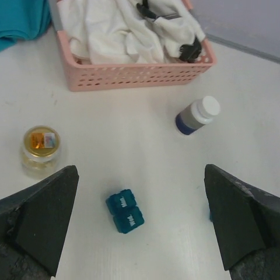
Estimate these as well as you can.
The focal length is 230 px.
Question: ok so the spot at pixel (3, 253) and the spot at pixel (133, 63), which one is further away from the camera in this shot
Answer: spot at pixel (133, 63)

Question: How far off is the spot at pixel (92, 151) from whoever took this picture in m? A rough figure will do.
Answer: 0.37

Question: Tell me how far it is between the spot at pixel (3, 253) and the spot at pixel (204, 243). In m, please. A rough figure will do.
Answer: 0.39

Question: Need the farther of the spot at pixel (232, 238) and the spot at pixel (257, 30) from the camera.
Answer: spot at pixel (257, 30)

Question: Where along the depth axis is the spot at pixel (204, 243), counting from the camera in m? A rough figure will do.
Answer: 0.39

